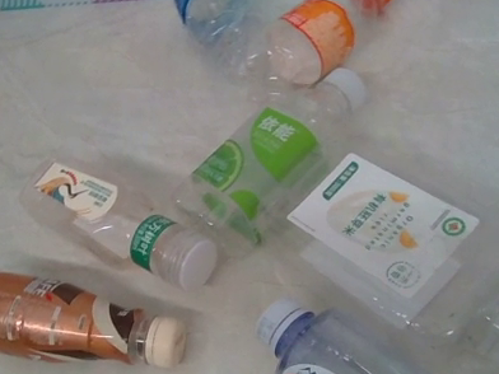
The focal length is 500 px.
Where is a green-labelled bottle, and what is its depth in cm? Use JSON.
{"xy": [257, 158], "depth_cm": 33.3}
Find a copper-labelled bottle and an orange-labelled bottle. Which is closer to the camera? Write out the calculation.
Copper-labelled bottle: pixel (56, 319), depth ≈ 33.0 cm
Orange-labelled bottle: pixel (322, 29), depth ≈ 38.3 cm
Depths: 33.0 < 38.3
Closer: copper-labelled bottle
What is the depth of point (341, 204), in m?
0.30
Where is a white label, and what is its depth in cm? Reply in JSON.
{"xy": [392, 234], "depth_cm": 28.0}
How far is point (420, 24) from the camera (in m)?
0.42
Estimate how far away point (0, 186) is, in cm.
50.0
